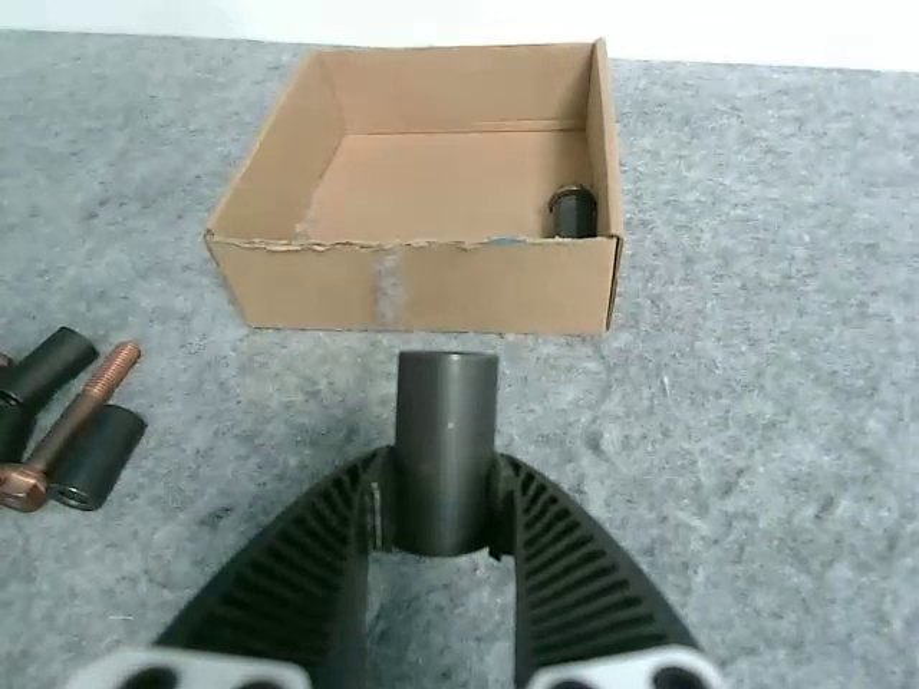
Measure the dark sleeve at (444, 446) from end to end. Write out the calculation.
Actual size ≈ 3.4 cm
Edges: (439, 556), (449, 350)
Apparent size = √((449 - 439)² + (556 - 350)²) = 206 px
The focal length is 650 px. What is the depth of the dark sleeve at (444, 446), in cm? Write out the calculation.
Depth = focal length × actual size / apparent size = 650 × 3.4 / 206 = 10.7 cm
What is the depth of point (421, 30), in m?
0.433
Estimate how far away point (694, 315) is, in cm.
26.2
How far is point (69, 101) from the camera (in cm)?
43.0
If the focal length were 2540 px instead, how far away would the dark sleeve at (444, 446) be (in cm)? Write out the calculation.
Depth = focal length × actual size / apparent size = 2540 × 3.4 / 206 = 41.9 cm
